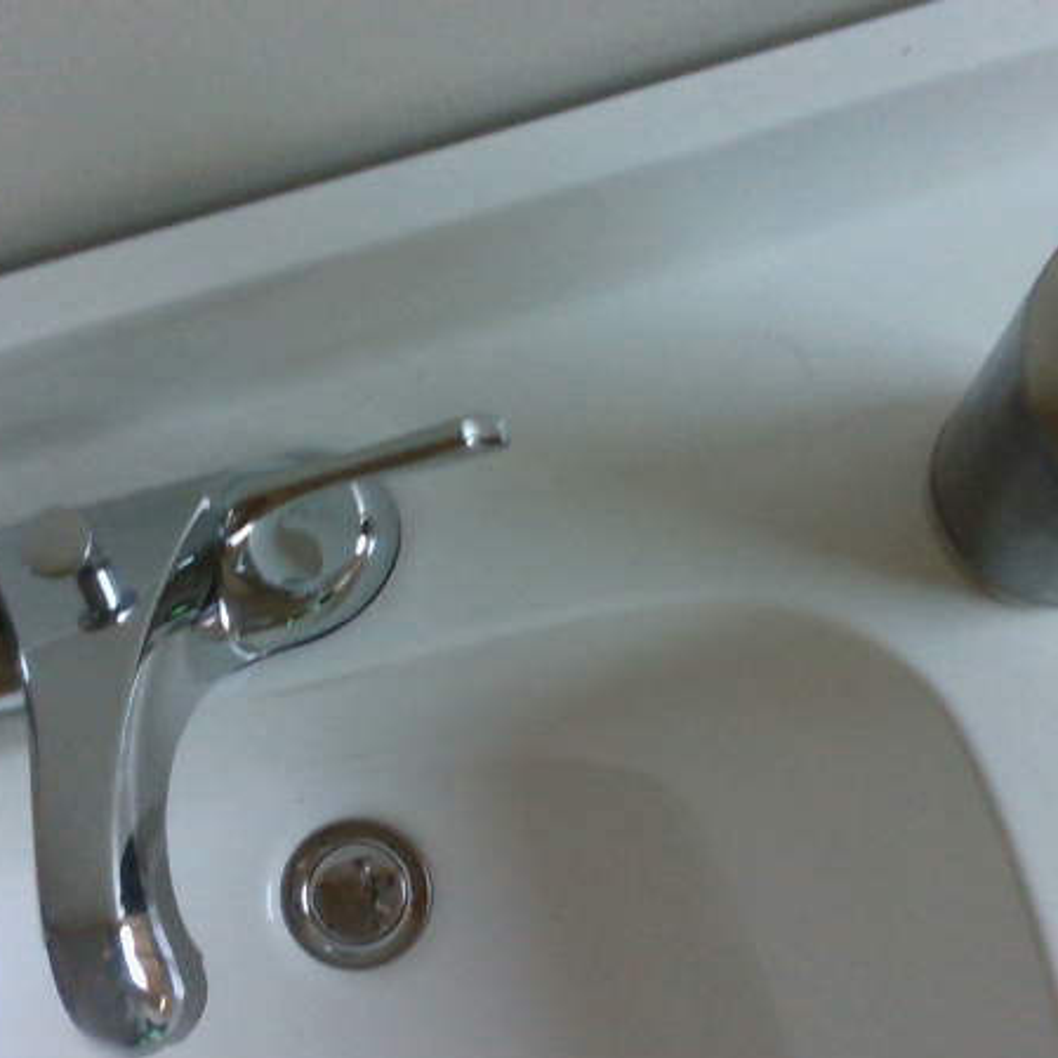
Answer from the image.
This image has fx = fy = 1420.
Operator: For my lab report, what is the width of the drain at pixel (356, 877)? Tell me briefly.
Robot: A grasp on the drain at pixel (356, 877) requires a jaw opening of about 3.9 cm.
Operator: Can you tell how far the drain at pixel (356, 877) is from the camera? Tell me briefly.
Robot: The drain at pixel (356, 877) is at a depth of 37.0 cm.
